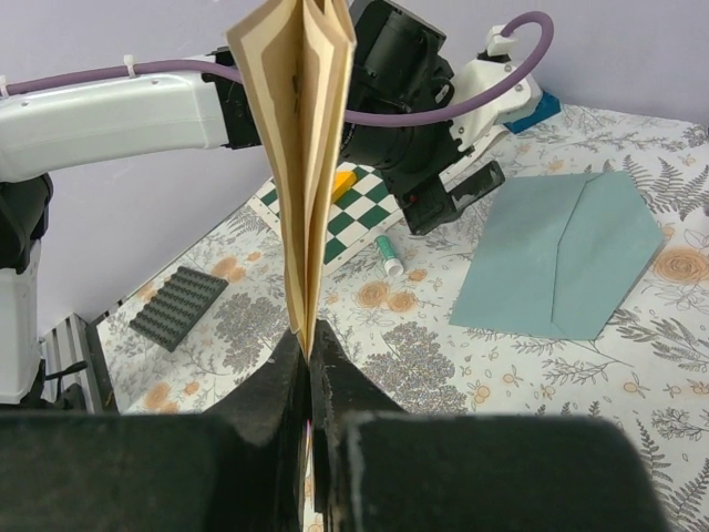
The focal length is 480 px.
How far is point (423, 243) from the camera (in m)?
0.57
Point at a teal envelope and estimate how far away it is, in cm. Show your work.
Location: (573, 237)
Opposite edges: (484, 228), (634, 284)
Span in the image = √((634 - 484)² + (284 - 228)²) = 160 px
Physical span ≈ 15.9 cm
Distance = focal length · physical span / span in the image = 480 · 15.9 / 160 = 47.7 cm
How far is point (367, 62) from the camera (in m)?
0.35
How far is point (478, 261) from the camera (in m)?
0.52
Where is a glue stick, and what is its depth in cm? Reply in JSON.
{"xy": [391, 263], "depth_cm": 56.5}
